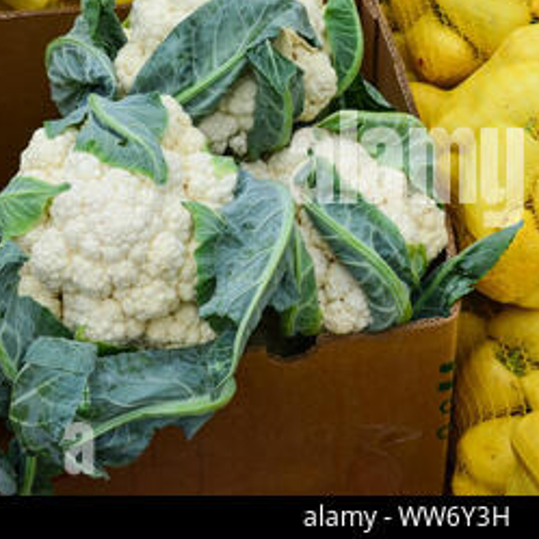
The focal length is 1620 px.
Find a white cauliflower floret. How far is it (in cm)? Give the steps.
Location: (122, 239)
Endpoints: (109, 343), (163, 98)
Size in pixels = √((163 - 109)² + (343 - 98)²) = 251 px
True size ≈ 17.0 cm
Depth = focal length · true size / size in pixels = 1620 · 17.0 / 251 = 109.7 cm
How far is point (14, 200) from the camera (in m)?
1.11
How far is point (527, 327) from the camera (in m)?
1.32
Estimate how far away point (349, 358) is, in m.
1.16
